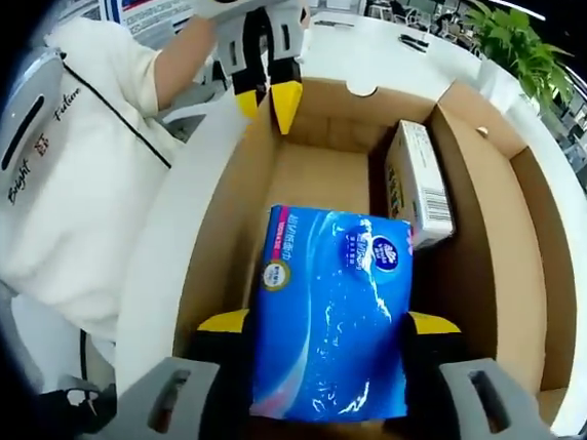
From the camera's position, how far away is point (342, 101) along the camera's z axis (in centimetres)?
17.6

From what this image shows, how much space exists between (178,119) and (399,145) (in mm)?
481

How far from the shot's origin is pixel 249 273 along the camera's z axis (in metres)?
0.176

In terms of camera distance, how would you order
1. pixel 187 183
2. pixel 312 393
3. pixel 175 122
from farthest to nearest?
pixel 175 122, pixel 187 183, pixel 312 393

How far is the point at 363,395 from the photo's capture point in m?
0.078

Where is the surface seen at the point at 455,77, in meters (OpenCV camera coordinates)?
(0.479, -0.448, 0.414)

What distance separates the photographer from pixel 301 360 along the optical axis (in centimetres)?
8.9

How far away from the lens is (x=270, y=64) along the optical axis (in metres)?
0.142

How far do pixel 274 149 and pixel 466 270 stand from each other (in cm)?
19.2

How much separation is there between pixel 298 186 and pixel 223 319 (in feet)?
0.499

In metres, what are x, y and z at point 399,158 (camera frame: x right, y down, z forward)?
(0.095, -0.056, 0.173)

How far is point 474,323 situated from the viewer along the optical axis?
0.079 m

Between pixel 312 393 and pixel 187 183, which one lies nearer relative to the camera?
pixel 312 393

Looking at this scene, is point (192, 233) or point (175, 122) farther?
point (175, 122)

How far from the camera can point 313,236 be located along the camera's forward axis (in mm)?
117

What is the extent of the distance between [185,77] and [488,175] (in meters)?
0.419

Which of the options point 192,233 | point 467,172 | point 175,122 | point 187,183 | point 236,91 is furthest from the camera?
point 175,122

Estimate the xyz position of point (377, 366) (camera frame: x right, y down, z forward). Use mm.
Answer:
(39, 75, 85)

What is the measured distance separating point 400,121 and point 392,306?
0.543 ft

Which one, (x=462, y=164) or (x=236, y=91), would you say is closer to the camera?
(x=462, y=164)

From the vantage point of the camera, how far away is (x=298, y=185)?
0.709 ft

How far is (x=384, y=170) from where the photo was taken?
0.721 feet

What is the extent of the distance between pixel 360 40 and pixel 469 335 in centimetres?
79.7
